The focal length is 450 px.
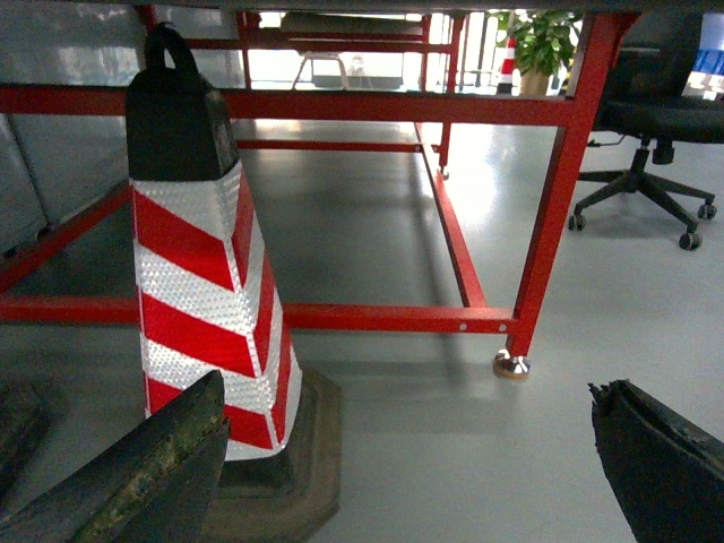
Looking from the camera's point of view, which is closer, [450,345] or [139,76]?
[139,76]

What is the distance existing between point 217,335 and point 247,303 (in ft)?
0.186

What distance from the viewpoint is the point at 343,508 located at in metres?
0.715

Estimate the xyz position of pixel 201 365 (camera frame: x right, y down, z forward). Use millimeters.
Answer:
(-218, 109, 590)

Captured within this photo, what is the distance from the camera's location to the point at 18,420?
79.6cm

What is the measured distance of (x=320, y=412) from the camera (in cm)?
86.7

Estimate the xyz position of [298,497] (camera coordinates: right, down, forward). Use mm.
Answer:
(-113, 335, 707)

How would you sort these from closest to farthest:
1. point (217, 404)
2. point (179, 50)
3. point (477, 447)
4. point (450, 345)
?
point (217, 404) → point (179, 50) → point (477, 447) → point (450, 345)

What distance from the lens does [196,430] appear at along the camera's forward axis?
0.081m

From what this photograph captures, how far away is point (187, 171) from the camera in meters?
0.503

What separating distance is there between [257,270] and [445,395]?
0.509 m

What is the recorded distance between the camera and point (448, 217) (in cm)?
139.1

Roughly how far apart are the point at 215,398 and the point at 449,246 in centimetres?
119.9

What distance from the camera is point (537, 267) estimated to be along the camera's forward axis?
34.66 inches

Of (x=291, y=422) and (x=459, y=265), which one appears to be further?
(x=459, y=265)

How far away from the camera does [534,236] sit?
87.6cm

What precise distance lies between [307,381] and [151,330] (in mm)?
412
